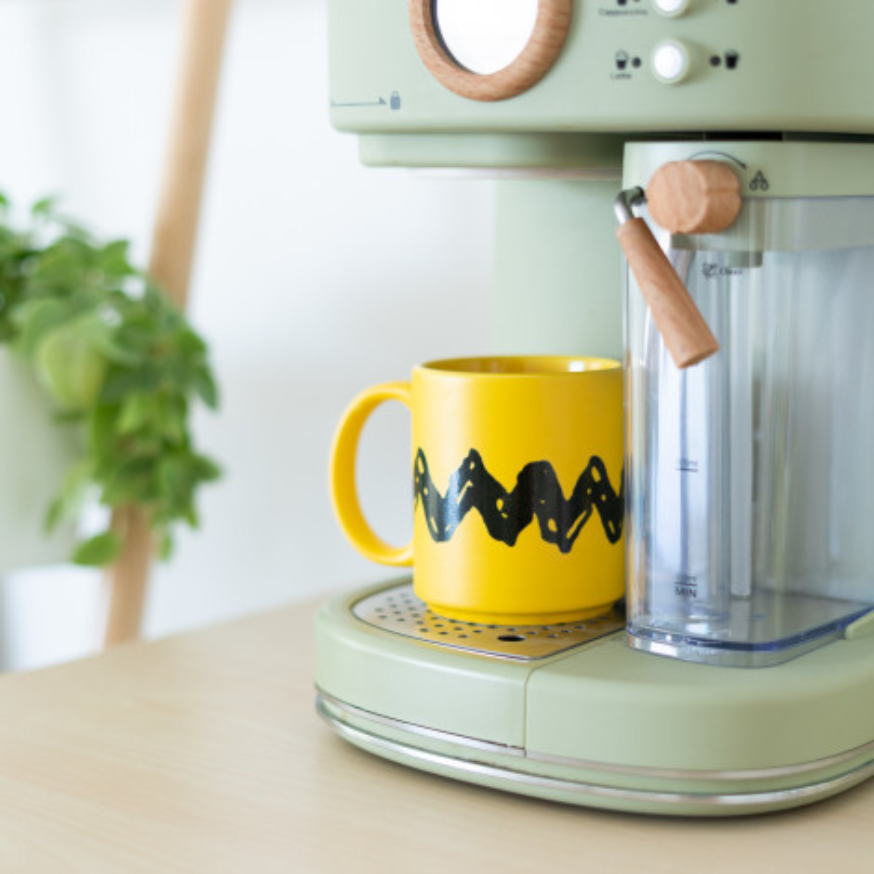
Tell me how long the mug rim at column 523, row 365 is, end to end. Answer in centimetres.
8.2cm

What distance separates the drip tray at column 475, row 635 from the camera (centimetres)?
79.4cm

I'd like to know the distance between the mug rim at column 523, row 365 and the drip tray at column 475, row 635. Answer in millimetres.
121mm

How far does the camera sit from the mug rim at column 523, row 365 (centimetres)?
85.4cm

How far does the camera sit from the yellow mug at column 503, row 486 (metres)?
0.787m

